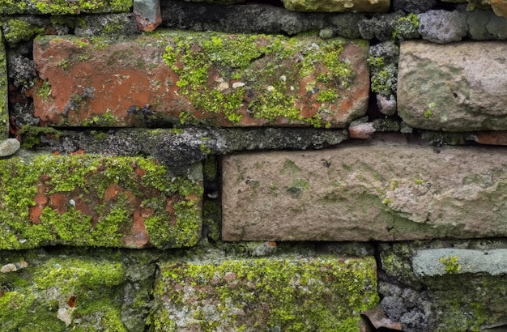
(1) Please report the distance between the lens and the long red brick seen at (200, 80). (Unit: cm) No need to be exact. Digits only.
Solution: 58
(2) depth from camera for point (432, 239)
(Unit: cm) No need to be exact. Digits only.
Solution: 60
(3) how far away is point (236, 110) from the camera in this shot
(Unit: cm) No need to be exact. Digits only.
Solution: 58
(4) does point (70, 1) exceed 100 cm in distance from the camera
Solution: No.
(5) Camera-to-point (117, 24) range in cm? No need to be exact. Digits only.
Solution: 58
